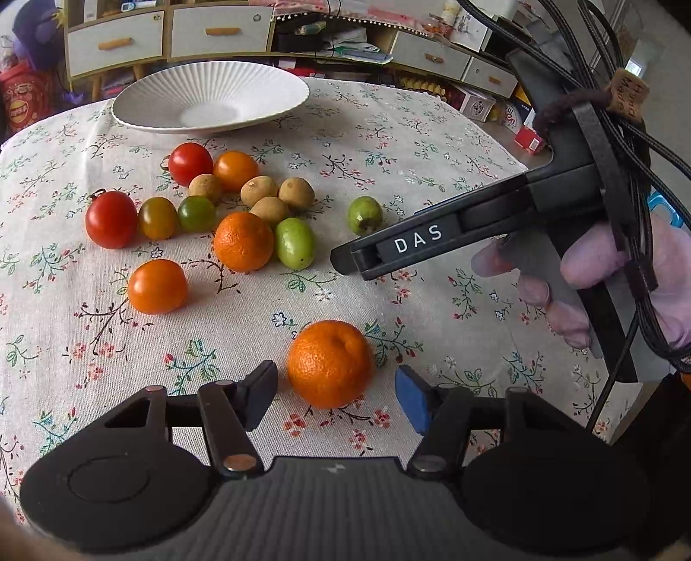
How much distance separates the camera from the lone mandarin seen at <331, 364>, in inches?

5.2 inches

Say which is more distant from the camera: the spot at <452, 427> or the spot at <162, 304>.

the spot at <162, 304>

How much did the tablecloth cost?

Can't tell from the photo.

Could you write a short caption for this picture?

A gripper reaches toward a small orange fruit on a flowery tablecloth.

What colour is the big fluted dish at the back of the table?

The fluted dish is white.

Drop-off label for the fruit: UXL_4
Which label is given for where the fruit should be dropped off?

The fruit's drop-off label is UXL_4.

